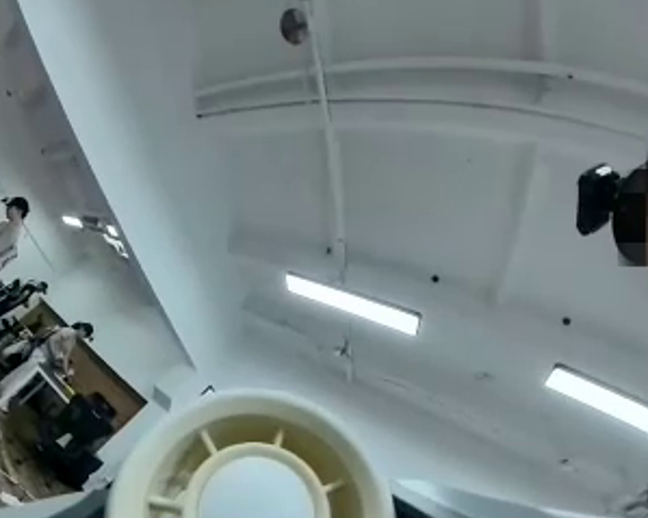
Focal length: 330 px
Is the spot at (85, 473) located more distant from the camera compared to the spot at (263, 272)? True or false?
false
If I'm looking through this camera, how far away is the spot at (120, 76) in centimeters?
234
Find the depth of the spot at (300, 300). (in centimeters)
373
